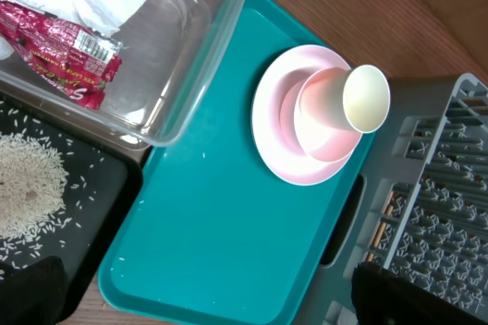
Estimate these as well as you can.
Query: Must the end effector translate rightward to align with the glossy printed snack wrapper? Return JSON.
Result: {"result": false}
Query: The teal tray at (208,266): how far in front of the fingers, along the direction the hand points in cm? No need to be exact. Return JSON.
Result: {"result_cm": 23}
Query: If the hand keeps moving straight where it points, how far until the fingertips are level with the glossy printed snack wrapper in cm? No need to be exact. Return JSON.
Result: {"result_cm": 22}
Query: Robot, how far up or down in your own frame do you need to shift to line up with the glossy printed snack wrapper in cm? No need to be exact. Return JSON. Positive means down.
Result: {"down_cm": -4}
